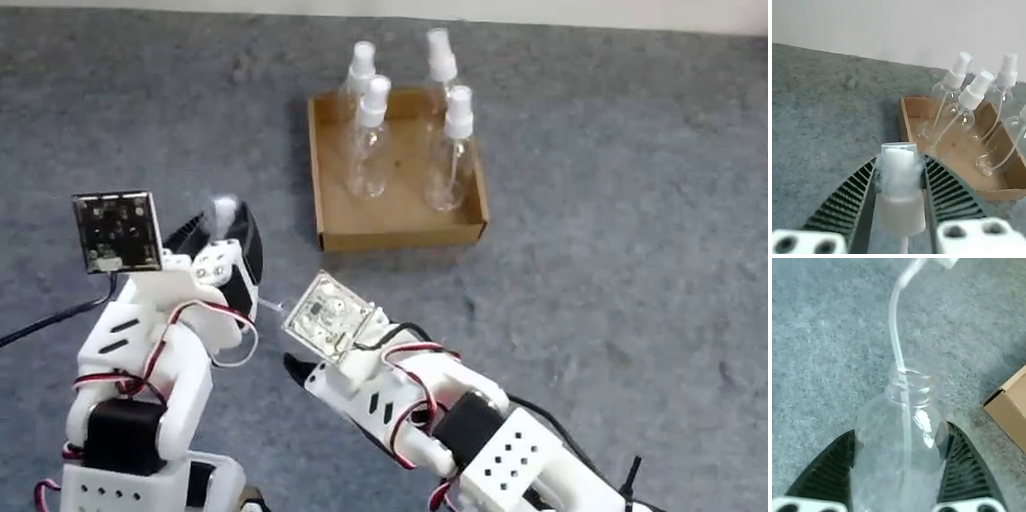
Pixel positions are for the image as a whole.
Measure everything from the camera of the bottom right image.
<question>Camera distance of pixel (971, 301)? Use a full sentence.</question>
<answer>Seen from the camera, pixel (971, 301) lies at a depth of 0.299 meters.</answer>
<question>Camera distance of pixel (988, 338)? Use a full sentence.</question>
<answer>Seen from the camera, pixel (988, 338) lies at a depth of 0.274 meters.</answer>
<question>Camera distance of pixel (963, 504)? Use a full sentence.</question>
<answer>Seen from the camera, pixel (963, 504) lies at a depth of 0.073 meters.</answer>
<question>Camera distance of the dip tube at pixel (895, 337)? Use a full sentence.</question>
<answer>Seen from the camera, the dip tube at pixel (895, 337) lies at a depth of 0.258 meters.</answer>
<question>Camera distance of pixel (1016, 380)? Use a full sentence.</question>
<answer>Seen from the camera, pixel (1016, 380) lies at a depth of 0.202 meters.</answer>
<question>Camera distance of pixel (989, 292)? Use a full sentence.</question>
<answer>Seen from the camera, pixel (989, 292) lies at a depth of 0.311 meters.</answer>
